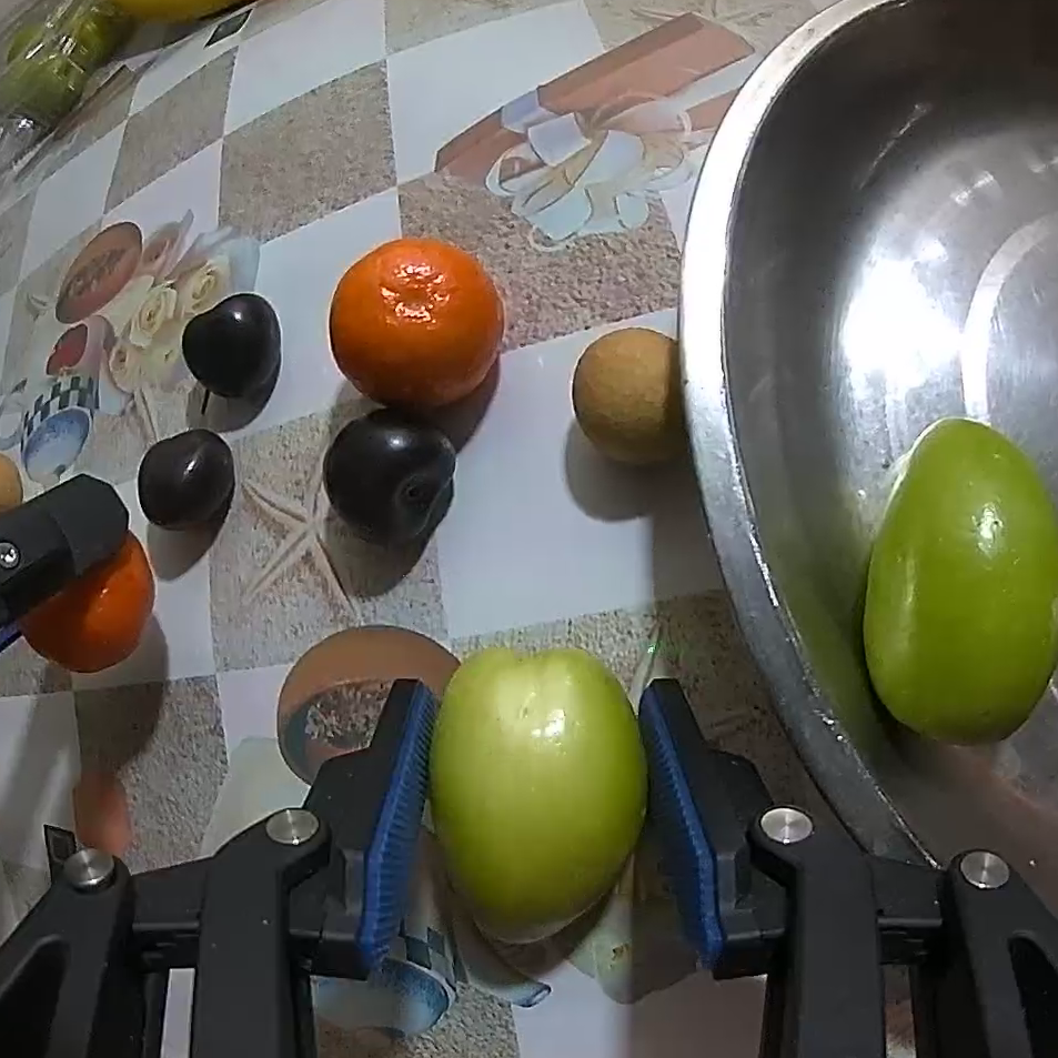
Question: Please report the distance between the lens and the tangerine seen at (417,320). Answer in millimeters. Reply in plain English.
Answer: The distance from the camera to the tangerine seen at (417,320) is 127 millimeters.

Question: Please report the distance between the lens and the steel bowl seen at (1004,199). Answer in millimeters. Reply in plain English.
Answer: The distance from the camera to the steel bowl seen at (1004,199) is 123 millimeters.

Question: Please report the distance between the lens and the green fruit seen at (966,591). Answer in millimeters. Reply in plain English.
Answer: The distance from the camera to the green fruit seen at (966,591) is 86 millimeters.

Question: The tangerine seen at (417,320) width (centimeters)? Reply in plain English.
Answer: The true width of the tangerine seen at (417,320) is 3.6 centimeters.

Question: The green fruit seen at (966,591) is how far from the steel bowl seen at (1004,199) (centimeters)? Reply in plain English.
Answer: The actual distance between the steel bowl seen at (1004,199) and the green fruit seen at (966,591) is close to 11.1 centimeters.

